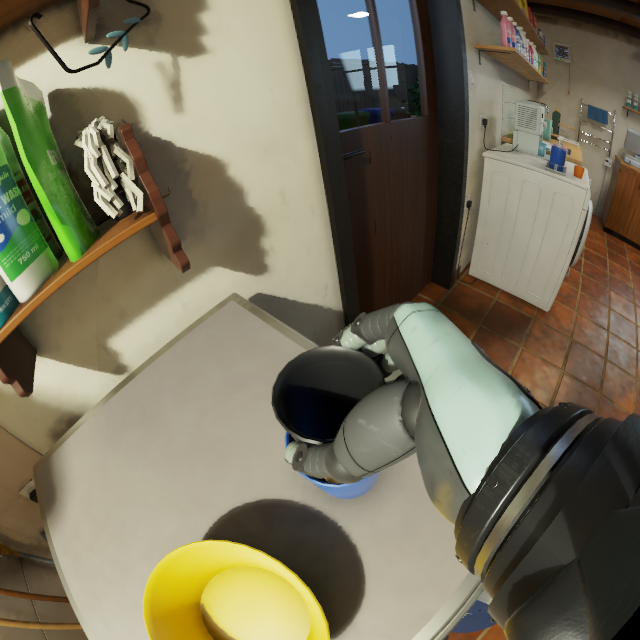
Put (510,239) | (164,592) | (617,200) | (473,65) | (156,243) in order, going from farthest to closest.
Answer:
(617,200) → (510,239) → (473,65) → (156,243) → (164,592)

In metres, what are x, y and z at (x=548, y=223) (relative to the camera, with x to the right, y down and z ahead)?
(1.222, -0.516, 1.119)

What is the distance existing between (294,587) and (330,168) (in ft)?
2.535

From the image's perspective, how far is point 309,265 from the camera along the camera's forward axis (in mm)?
765

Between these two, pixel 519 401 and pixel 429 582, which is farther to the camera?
pixel 429 582

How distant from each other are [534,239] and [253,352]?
161.4 cm

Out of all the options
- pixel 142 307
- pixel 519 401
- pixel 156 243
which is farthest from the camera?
pixel 142 307

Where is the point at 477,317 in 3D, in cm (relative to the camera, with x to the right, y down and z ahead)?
(92.3, -1.5, 149.8)

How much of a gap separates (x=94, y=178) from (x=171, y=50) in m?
0.291

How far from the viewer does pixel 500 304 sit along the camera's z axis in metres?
1.535

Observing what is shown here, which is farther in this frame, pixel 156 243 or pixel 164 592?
pixel 156 243

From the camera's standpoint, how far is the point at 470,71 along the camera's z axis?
86.0cm

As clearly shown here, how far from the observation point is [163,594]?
0.157 metres

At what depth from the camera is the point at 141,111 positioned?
1.029ft

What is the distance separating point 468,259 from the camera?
71.96 inches

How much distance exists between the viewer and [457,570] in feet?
0.604

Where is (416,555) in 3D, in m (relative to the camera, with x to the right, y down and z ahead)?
(0.098, 0.239, 0.208)

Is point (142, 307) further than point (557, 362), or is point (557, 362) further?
point (557, 362)

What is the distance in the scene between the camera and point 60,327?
1.206ft

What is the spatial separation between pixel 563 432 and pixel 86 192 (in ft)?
1.846

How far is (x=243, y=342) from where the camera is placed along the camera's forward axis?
1.506 ft

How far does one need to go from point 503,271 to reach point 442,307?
1.597 ft

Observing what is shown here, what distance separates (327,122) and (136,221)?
48.9 cm
